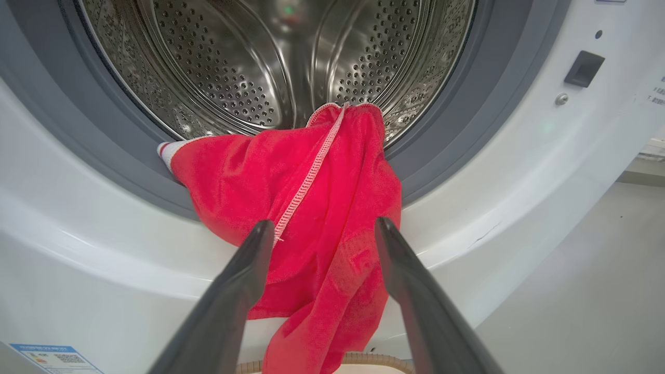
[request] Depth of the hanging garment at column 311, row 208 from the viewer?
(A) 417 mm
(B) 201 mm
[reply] (B) 201 mm
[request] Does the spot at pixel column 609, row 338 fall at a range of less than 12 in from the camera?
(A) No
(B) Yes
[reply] (A) No
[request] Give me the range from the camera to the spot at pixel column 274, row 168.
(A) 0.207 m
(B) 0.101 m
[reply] (A) 0.207 m
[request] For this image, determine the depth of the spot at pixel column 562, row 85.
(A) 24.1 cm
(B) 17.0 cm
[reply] (B) 17.0 cm
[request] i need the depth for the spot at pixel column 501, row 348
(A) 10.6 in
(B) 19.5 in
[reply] (B) 19.5 in
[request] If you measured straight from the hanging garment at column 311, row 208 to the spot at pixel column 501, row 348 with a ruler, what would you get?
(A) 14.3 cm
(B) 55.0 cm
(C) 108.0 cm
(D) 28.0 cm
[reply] (B) 55.0 cm
